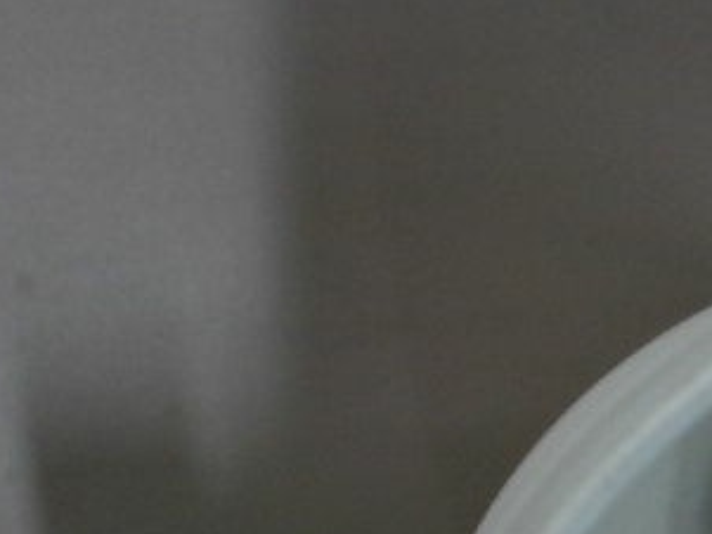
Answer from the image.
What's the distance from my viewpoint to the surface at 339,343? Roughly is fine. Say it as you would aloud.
One hundred seventy-two millimetres
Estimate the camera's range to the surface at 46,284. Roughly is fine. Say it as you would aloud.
One hundred sixty-six millimetres
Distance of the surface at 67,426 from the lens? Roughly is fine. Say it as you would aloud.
One hundred sixty-nine millimetres
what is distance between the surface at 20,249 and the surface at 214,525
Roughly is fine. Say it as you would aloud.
Fifty-two millimetres
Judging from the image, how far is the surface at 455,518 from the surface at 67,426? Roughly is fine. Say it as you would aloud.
Sixty-four millimetres
